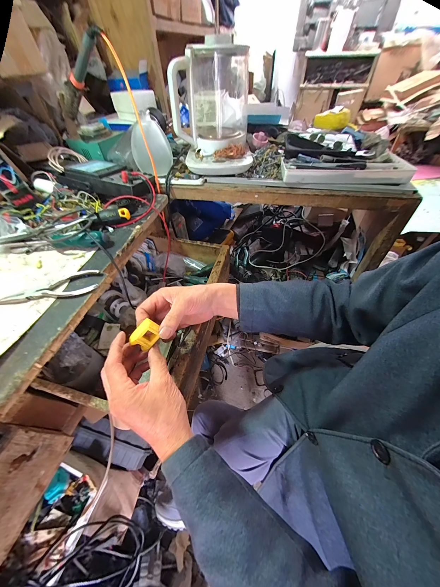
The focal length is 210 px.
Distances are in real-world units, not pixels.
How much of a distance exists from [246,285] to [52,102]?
0.72 m

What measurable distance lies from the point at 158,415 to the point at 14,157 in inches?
26.65

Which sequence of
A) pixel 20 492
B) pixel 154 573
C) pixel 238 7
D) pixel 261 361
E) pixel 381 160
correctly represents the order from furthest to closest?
pixel 238 7 > pixel 261 361 > pixel 154 573 > pixel 381 160 > pixel 20 492

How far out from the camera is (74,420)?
16.29 inches

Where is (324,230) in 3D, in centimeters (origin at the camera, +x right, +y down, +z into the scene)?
(38.3, -23.0, 77.6)

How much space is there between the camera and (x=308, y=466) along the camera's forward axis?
0.34 metres

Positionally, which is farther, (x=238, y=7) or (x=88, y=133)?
(x=238, y=7)

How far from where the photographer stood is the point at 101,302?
0.48 meters

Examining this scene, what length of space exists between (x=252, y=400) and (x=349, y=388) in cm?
78.4

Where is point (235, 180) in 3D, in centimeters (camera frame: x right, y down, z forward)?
(3.8, -27.4, 51.4)

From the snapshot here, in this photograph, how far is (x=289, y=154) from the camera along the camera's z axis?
504mm

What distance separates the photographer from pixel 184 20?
0.84 m

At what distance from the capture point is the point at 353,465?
9.68 inches

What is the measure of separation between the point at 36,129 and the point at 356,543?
38.39 inches

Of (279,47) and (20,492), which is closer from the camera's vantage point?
(20,492)

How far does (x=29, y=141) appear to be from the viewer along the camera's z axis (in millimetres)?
552

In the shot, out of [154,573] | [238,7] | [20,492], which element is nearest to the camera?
[20,492]

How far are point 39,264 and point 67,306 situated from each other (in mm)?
131

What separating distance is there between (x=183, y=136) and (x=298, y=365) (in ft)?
2.16

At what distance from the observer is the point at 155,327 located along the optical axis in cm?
30.1

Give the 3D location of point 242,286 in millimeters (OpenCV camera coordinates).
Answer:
(41, -13, 381)

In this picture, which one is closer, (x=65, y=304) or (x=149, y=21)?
(x=65, y=304)

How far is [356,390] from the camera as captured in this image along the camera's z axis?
0.26 metres
